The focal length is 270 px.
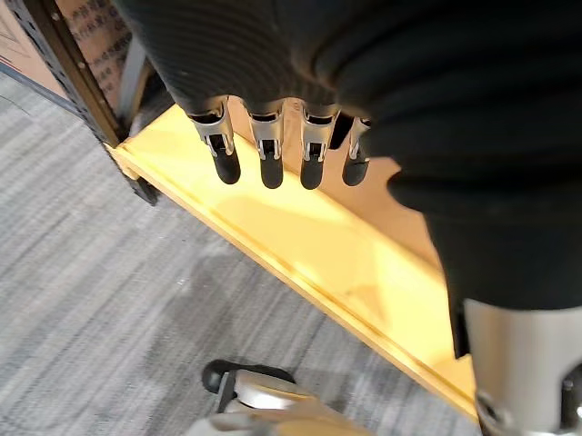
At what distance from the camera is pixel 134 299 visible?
55.3 cm

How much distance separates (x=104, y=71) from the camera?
396 millimetres

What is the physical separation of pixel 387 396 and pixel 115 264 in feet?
2.04

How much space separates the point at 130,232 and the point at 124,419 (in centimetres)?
34.9

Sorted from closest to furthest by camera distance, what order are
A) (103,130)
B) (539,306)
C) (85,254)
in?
(539,306), (103,130), (85,254)

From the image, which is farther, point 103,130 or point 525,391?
point 103,130

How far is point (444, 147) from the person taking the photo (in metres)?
0.05

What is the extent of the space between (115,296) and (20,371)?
19.4 centimetres

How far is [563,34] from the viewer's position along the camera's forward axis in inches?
1.50

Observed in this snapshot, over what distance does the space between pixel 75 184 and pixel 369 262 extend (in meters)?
0.64

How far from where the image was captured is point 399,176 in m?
0.06

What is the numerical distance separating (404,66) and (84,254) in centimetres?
69.7

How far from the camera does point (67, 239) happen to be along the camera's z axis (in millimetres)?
570

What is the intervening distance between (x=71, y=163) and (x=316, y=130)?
72.0cm

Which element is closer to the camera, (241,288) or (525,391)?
(525,391)

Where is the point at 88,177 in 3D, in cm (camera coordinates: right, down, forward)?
(-46.7, -10.8, 61.7)

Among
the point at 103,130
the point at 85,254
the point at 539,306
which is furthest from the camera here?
the point at 85,254

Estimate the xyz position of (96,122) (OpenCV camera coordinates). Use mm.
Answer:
(-293, -151, 403)

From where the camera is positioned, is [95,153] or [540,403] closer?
[540,403]

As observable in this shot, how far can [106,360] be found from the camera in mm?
514

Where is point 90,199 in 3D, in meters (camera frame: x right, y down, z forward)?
(-0.452, -0.058, 0.603)

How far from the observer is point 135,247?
584 millimetres

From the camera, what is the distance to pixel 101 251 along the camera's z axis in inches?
22.52
